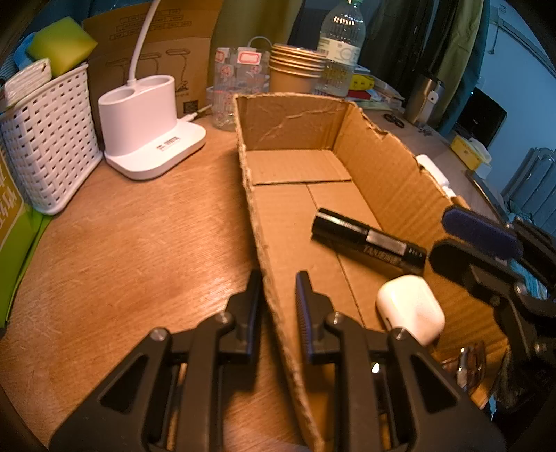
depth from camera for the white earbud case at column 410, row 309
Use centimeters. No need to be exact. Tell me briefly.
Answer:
Roughly 10 centimeters.
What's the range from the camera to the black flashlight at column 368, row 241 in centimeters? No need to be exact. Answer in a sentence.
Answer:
It's about 13 centimeters away.
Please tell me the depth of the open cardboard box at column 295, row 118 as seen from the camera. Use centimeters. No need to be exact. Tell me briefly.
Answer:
Roughly 20 centimeters from the viewpoint.
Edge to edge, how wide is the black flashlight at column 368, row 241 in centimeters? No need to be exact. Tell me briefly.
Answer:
Just about 2 centimeters.
